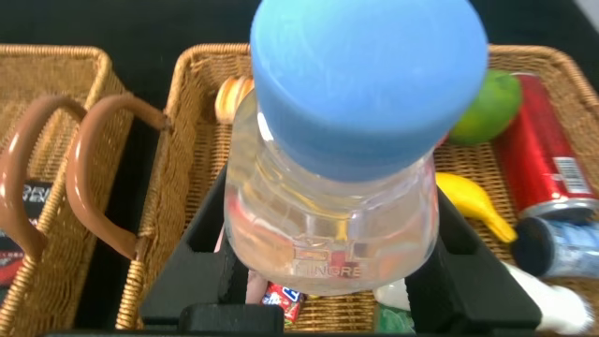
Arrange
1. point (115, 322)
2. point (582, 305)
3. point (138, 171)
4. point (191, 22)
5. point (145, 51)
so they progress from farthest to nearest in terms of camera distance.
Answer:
point (191, 22), point (145, 51), point (138, 171), point (115, 322), point (582, 305)

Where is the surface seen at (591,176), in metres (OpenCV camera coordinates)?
(0.277, 0.005, 0.284)

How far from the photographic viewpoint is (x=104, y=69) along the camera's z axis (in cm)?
30.1

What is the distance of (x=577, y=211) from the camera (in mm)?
245

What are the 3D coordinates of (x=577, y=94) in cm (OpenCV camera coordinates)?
(28.1, -7.7, 30.1)

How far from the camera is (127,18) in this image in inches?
17.02

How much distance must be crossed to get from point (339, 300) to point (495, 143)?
0.761 feet

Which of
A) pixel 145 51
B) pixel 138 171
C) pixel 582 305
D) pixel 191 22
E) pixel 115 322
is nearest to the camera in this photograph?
pixel 582 305

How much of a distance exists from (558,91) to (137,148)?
45.6cm

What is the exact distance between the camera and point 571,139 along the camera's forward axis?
11.87 inches

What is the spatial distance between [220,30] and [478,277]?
0.435 m

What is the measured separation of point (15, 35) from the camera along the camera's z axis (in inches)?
16.06

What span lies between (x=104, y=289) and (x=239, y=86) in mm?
224

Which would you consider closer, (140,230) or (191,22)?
(140,230)

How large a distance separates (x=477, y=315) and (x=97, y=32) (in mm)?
520

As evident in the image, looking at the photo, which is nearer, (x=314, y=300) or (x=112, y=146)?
(x=314, y=300)

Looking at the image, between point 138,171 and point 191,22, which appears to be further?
point 191,22

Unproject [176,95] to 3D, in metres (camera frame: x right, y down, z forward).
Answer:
(-0.112, -0.071, 0.281)

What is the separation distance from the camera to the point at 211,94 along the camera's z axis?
349 mm

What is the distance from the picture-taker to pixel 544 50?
0.328 meters

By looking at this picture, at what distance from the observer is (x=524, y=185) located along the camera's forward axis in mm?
275

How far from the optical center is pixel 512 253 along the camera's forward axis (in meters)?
0.268

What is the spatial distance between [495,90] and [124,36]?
0.450 meters
